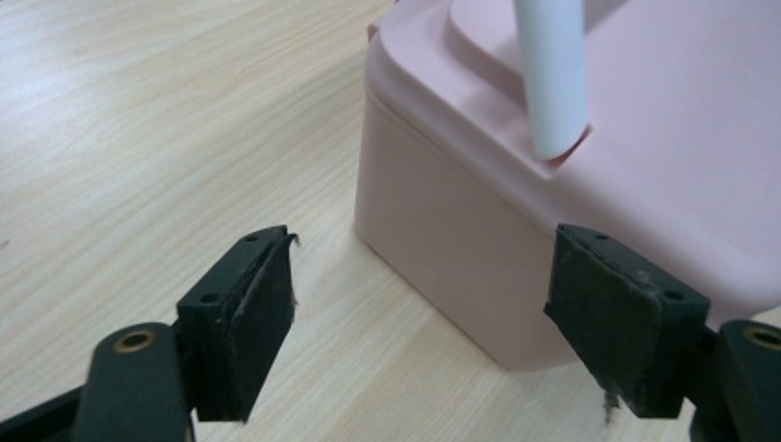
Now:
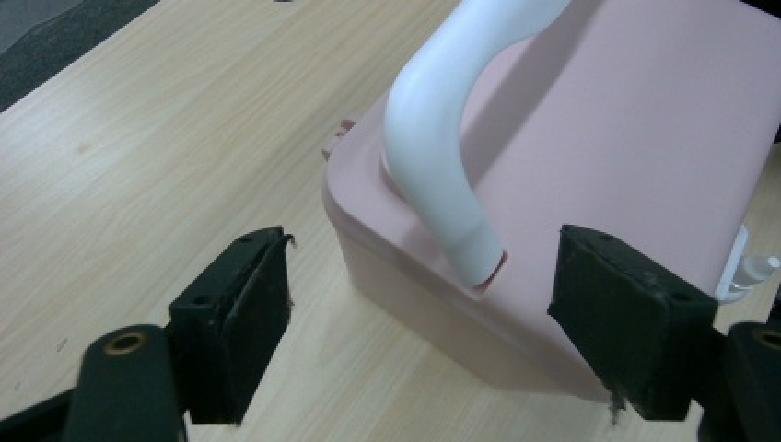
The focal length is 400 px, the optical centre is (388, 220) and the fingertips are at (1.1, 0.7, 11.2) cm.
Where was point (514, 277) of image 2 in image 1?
[601, 148]
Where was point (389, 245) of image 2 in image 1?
[448, 109]
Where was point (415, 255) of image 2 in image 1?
[478, 122]
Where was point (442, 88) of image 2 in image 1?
out of view
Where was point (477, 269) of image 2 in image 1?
[559, 138]
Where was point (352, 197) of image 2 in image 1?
[411, 55]
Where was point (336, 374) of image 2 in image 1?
[323, 329]
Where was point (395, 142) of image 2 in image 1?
out of view
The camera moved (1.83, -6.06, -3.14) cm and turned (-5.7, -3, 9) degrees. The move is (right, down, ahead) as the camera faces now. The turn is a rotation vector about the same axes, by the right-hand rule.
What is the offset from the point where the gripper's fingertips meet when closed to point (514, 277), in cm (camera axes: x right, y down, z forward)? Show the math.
Match in image 1: (601, 148)
Lens distortion: small
With the camera's turn undone = (601, 148) rotated by (5.7, 3, -9) degrees = (617, 67)
Disparity in y = 67 − 277 = -210 px
Pixels from centre = 67 − 220 = -153 px
Depth = (focal length × move down − pixels from centre × move ahead) ÷ disparity = (400 × (-6.06) − (-153) × (-3.14)) ÷ (-210) = (-2424 − 480.42) ÷ (-210) = -2904.42 ÷ (-210) = 13.8 cm
Right of the camera = (x − centre x) × depth ÷ focal length = (514 − 388) × 13.8 ÷ 400 = 4.3 cm
Down from the camera = (y − centre y) × depth ÷ focal length = (277 − 220) × 13.8 ÷ 400 = 2.0 cm
From the fingertips = (right, down, depth) − fingertips = (4.3, 2.0, 13.8) − (1.1, 0.7, 11.2) = (3.2, 1.3, 2.6) cm
Between the fingers? no
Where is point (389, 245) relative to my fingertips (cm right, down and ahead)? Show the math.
Match in image 1: (448, 109)
Lens distortion: small
With the camera's turn undone = (448, 109) rotated by (5.7, 3, -9) degrees = (450, 54)
Disparity in y = 54 − 245 = -191 px
Pixels from centre = 54 − 220 = -166 px
Depth = (focal length × move down − pixels from centre × move ahead) ÷ disparity = (400 × (-6.06) − (-166) × (-3.14)) ÷ (-191) = (-2424 − 521.24) ÷ (-191) = -2945.24 ÷ (-191) = 15.4 cm
Right of the camera = (x − centre x) × depth ÷ focal length = (389 − 388) × 15.4 ÷ 400 = 0.0 cm
Down from the camera = (y − centre y) × depth ÷ focal length = (245 − 220) × 15.4 ÷ 400 = 1.0 cm
From the fingertips = (right, down, depth) − fingertips = (0.0, 1.0, 15.4) − (1.1, 0.7, 11.2) = (-1.1, 0.3, 4.2) cm
Between the fingers? no
